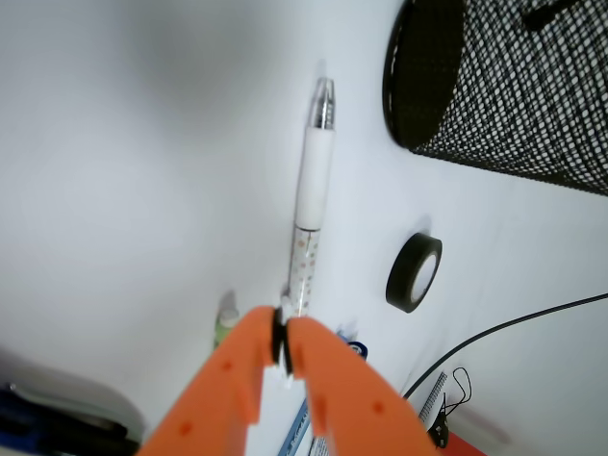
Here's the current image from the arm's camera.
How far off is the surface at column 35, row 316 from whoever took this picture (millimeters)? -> That's 75 mm.
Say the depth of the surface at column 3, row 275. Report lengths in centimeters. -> Close to 6.8 cm.
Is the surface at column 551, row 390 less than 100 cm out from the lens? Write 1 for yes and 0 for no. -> 1
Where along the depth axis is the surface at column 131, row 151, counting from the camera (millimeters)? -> Looks like 78 mm.
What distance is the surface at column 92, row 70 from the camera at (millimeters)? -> 68 mm, roughly.
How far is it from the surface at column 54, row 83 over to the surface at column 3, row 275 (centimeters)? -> Just about 4.0 cm.
